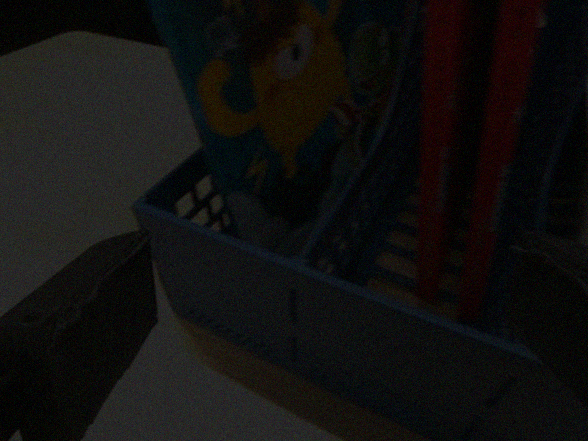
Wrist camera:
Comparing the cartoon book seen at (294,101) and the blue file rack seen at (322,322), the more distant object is the cartoon book.
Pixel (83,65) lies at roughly 52.2 centimeters from the camera.
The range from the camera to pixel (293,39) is 20.7 centimeters.
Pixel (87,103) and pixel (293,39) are 33.2 centimeters apart.
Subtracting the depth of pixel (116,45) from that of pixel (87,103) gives -12.9 centimeters.
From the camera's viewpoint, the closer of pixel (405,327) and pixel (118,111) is pixel (405,327).
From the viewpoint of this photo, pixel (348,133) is 26.9 centimeters away.
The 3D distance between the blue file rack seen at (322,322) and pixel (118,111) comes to 37.0 centimeters.
